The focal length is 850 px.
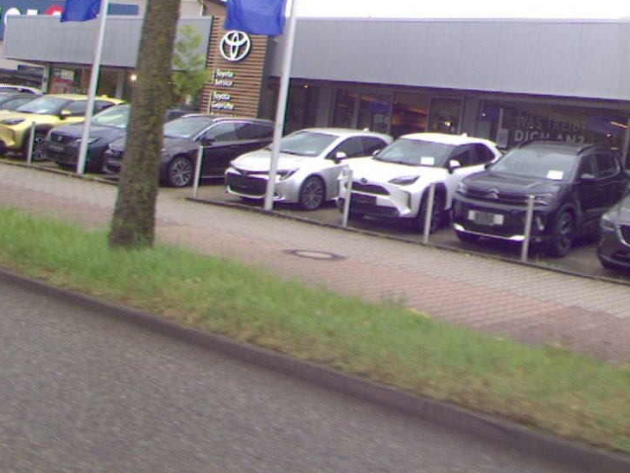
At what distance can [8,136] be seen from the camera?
2065 centimetres

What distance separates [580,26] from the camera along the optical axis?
16.6 m

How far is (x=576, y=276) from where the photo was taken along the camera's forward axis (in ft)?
36.5

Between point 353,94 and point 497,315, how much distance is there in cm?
1873

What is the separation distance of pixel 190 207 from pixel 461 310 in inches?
297

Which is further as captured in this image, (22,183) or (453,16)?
(453,16)

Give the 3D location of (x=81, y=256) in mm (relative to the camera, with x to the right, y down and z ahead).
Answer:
(-1918, 139, 7615)

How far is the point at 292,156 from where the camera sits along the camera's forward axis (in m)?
16.3

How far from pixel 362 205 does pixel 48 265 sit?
24.5 ft

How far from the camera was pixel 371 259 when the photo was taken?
10800 millimetres

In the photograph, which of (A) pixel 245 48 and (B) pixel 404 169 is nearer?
(B) pixel 404 169

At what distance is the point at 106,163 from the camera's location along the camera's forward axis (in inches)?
719

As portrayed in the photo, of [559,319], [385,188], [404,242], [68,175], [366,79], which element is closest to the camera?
[559,319]

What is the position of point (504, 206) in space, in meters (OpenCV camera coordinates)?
(2.84, -0.43, 12.51)

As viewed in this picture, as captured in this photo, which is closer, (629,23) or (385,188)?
(385,188)

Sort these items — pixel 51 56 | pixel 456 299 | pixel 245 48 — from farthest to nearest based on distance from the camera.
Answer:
pixel 51 56
pixel 245 48
pixel 456 299

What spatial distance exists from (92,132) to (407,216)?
27.6 ft

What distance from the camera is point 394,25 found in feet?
65.7

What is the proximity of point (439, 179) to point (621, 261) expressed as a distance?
387cm

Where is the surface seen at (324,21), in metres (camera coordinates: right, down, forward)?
(0.28, -5.29, 21.68)

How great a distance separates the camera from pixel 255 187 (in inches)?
616

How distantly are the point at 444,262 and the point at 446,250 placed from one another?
112 centimetres

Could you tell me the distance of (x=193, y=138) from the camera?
18372 millimetres
